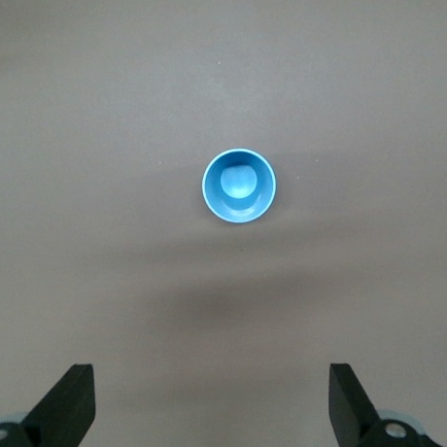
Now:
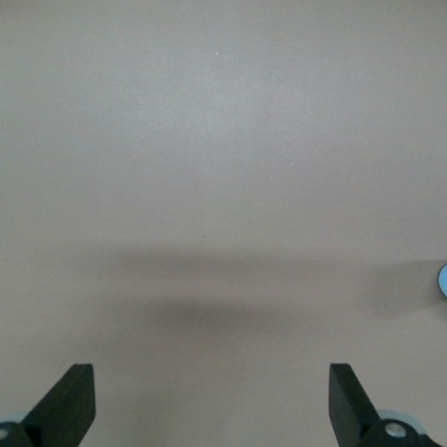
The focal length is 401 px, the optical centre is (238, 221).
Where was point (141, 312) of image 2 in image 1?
[194, 336]
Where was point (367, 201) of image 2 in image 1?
[401, 181]
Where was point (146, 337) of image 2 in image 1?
[203, 359]
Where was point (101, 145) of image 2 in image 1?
[122, 179]
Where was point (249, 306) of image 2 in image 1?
[300, 310]
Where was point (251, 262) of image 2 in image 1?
[294, 266]
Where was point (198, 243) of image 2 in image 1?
[237, 258]
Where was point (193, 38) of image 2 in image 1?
[192, 52]
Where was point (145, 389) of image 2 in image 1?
[212, 410]
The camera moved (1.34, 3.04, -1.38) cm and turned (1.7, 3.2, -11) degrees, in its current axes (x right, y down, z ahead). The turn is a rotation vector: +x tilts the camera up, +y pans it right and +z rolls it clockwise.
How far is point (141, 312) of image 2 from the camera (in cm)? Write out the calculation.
In image 1: (194, 336)
Lens distortion: small
Without the rotation = (194, 336) rotated by (-1.7, -3.2, 11) degrees = (148, 337)
Shift in y = 337 − 312 = 25 px
Pixels from centre = 337 − 221 = 116 px
Depth = (focal length × move down − pixels from centre × move ahead) / shift = (401 × 3.04 − 116 × (-1.38)) / 25 = (1219.04 − (-160.08)) / 25 = 1379.12 / 25 = 55.2 cm
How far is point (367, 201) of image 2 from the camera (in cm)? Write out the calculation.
In image 1: (401, 181)
Lens distortion: small
Without the rotation = (401, 181) rotated by (-1.7, -3.2, 11) degrees = (379, 223)
Shift in y = 223 − 201 = 22 px
Pixels from centre = 223 − 221 = 2 px
Depth = (focal length × move down − pixels from centre × move ahead) / shift = (401 × 3.04 − 2 × (-1.38)) / 22 = (1219.04 − (-2.76)) / 22 = 1221.8 / 22 = 55.5 cm
